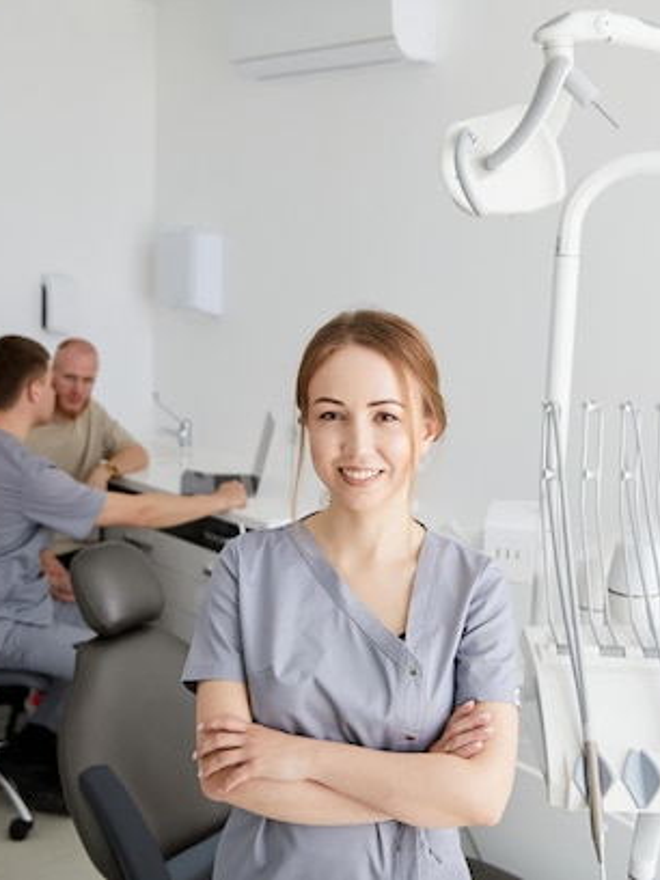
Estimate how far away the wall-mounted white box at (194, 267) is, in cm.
423.0
